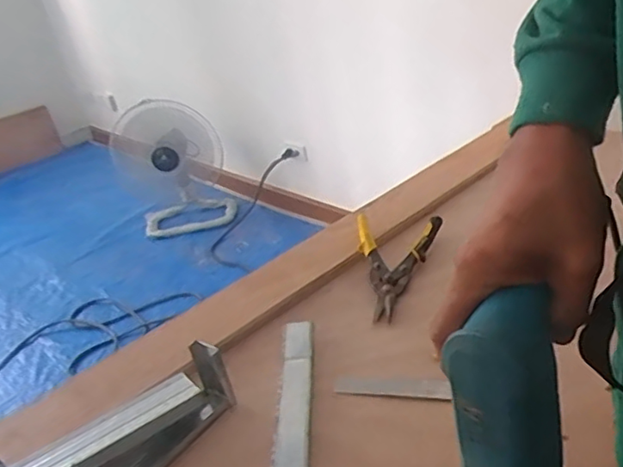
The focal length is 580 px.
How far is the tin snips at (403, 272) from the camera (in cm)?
85.3
